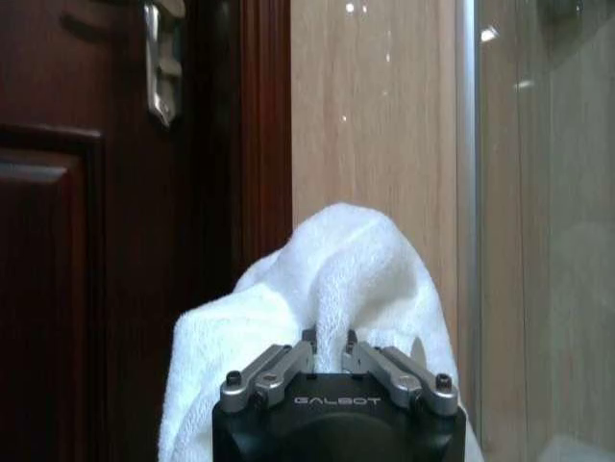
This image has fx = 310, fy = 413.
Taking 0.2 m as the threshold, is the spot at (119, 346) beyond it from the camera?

Yes.

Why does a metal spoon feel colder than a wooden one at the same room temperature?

Metal conducts heat away from the skin faster than wood does.

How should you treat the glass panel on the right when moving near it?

Move slowly and avoid bumping it.

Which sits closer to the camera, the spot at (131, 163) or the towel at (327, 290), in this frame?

Looks like the towel at (327, 290).

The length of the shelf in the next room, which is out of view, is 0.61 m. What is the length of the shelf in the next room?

The shelf in the next room is 0.61 m long.

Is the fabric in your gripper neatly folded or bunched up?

Bunched up.

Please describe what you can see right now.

My black and grey gripper is holding a white cloth in front of a dark wooden door, a light wood-look wall and a glass panel.

